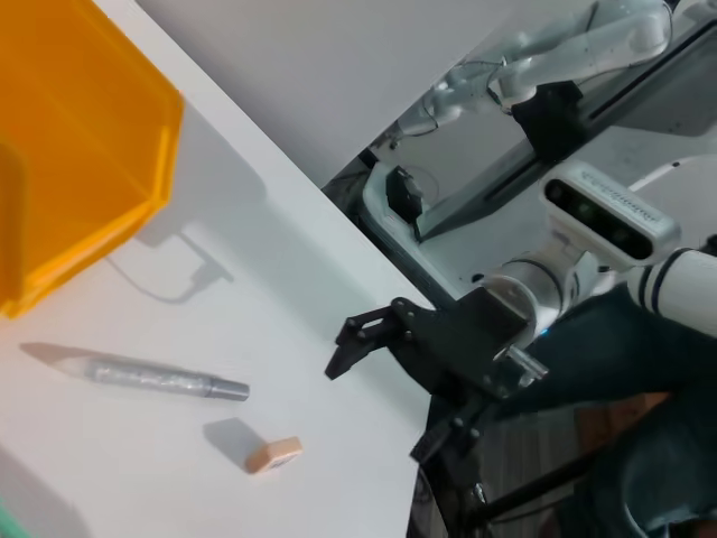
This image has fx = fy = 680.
### Determine the additional camera distance of point (531, 467) over point (25, 309). Measure in metres.
1.96

### Point (25, 57) and point (511, 33): which is further from the camera?
point (511, 33)

### Could you work out the distance between point (25, 57) and point (668, 163)? Measure in metres.
1.71

### Is the separation between point (171, 133) and the camera under 0.9 meters? True or false?
true

### Does point (208, 232) or point (668, 163) sit farther from the camera?
point (668, 163)

